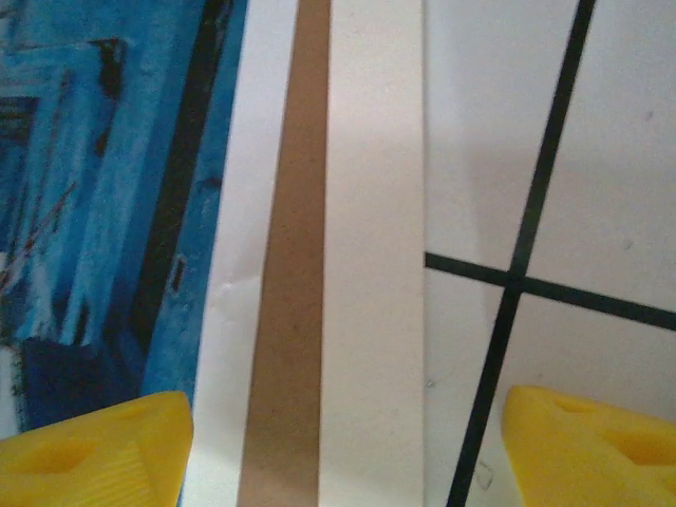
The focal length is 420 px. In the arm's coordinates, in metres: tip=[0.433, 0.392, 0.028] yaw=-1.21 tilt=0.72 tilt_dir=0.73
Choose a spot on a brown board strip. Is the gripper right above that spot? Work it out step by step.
Brown board strip: pixel (290, 264)
Where the gripper would land: (358, 405)
Gap right in the picture ≈ -0.016 m
Gap up in the picture ≈ 0.036 m
Picture right, in the arm's axes = (cos(yaw), sin(yaw)) = (cos(-1.21), sin(-1.21)) = (0.353, -0.936)
Picture up, in the arm's axes = (-sin(yaw), cos(yaw)) = (0.936, 0.353)
Move = gap right · picture right + gap up · picture up = -0.016 · (0.353, -0.936) + 0.036 · (0.936, 0.353) = (0.028, 0.028) m
Goal = tip + move = (0.433, 0.392) + (0.028, 0.028) = (0.461, 0.420) m
Length of the move = √(0.028² + 0.028²) = 0.040 m
Lined up (within 0.02 m)? 0.040 ≥ 0.02, so no
